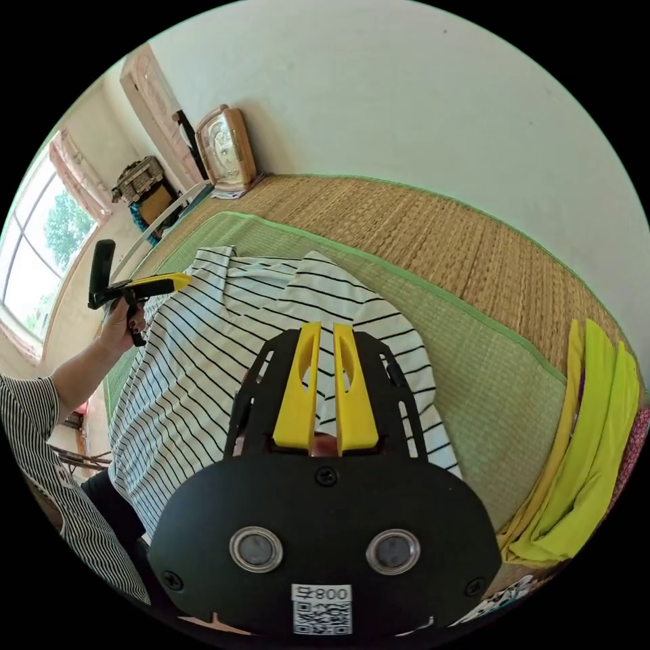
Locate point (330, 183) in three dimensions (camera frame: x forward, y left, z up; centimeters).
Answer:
(44.8, -0.8, 42.5)

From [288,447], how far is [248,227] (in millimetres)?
529

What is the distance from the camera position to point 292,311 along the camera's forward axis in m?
0.284

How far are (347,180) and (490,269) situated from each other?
16.98 inches

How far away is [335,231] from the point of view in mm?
356

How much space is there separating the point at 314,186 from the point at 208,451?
66.5 centimetres

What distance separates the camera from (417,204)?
0.335 meters

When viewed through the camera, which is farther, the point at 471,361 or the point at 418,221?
the point at 418,221

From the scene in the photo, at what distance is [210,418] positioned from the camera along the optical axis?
0.245 m

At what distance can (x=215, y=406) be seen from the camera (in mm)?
252

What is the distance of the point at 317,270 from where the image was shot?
0.291 metres

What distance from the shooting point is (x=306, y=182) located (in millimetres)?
486

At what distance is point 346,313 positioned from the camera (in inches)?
10.12

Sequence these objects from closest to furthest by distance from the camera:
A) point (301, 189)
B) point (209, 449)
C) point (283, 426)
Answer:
point (283, 426) → point (209, 449) → point (301, 189)

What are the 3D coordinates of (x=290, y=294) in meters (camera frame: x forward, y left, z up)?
(0.298, 0.059, 0.060)

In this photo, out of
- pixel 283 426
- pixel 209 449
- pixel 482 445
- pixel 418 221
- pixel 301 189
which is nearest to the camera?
pixel 283 426

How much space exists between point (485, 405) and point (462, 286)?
0.577ft

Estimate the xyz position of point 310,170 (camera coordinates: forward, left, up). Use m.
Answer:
(0.499, 0.057, 0.535)

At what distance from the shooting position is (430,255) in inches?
10.99

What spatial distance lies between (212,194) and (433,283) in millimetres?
1055

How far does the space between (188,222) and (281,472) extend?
3.364 ft

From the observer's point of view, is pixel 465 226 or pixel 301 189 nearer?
pixel 465 226

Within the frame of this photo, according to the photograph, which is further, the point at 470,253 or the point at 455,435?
the point at 470,253
